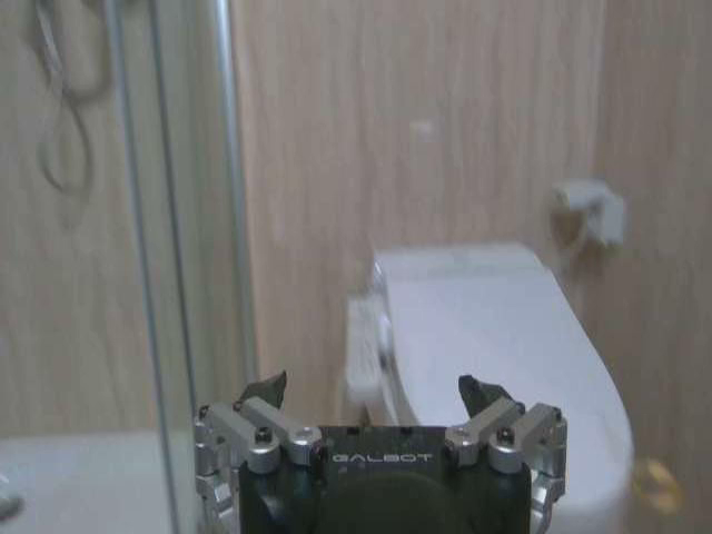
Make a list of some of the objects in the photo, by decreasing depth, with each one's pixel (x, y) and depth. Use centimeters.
1. white bathtub: [102, 483]; 99.8 cm
2. white electrical plug: [604, 211]; 97.4 cm
3. white toilet: [428, 318]; 74.5 cm
4. glass shower door: [168, 129]; 67.8 cm

